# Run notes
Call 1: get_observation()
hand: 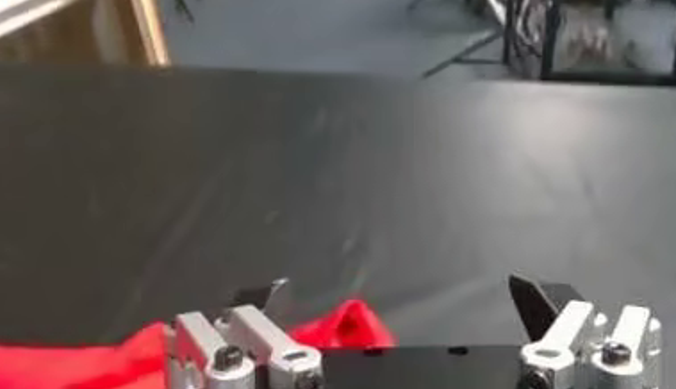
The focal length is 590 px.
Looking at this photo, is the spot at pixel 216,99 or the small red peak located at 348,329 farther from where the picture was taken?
the spot at pixel 216,99
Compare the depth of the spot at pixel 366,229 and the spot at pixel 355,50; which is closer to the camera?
the spot at pixel 366,229
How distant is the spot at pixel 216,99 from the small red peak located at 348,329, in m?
about 0.321m
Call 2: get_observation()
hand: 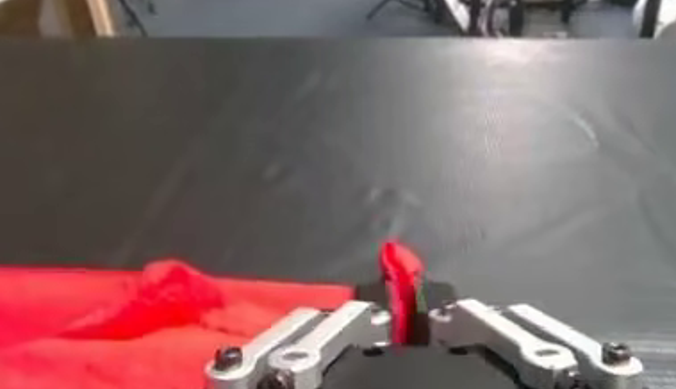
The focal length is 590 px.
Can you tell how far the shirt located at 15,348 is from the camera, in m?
about 0.205m
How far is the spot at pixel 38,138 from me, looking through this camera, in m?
about 0.378m
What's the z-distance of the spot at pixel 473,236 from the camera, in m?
about 0.268m
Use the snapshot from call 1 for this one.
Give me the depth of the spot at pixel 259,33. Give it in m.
about 3.031m
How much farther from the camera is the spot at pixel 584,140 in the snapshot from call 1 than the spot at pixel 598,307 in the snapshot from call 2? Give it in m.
0.216m
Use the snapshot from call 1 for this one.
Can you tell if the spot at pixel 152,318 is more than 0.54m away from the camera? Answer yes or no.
no
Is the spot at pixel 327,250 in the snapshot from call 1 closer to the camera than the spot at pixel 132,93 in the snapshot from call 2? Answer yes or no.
yes
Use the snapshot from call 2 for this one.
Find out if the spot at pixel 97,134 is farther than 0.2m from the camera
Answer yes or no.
yes
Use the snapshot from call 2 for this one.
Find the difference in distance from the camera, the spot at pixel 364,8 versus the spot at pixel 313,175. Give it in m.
about 3.055m
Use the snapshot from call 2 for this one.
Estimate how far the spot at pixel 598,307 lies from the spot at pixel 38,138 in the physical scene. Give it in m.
about 0.337m
